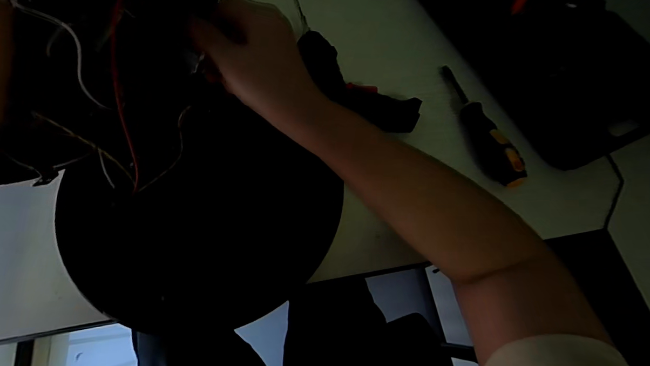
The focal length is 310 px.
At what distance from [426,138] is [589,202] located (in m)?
0.21

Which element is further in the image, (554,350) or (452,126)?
(452,126)

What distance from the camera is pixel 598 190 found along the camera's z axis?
1.219ft

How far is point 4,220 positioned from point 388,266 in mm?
398

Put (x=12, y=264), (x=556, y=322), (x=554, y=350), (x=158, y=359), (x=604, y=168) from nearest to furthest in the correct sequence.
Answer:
(x=554, y=350)
(x=556, y=322)
(x=12, y=264)
(x=604, y=168)
(x=158, y=359)

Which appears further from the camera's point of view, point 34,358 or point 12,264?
point 34,358

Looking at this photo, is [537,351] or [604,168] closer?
[537,351]

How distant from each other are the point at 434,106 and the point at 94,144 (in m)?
0.37

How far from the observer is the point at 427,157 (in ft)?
0.87

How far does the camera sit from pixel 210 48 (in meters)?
0.22

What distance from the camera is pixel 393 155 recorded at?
26.7 centimetres

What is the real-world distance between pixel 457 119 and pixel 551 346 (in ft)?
0.83

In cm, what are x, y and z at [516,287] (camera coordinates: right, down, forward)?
(14.4, 7.9, 23.5)

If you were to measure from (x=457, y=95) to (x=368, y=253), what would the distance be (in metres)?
0.23

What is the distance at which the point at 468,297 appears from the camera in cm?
25.6

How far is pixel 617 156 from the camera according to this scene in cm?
35.6

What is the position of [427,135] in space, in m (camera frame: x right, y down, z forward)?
(0.125, -0.058, 0.382)

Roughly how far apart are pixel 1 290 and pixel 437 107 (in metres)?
0.49

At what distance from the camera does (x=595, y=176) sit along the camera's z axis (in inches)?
15.06

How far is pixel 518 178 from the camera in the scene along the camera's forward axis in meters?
0.33

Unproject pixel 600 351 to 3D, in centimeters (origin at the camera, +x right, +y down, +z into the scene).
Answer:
(16.4, 10.1, 18.7)

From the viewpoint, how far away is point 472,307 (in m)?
0.25

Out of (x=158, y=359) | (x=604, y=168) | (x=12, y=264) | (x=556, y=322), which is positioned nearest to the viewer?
(x=556, y=322)
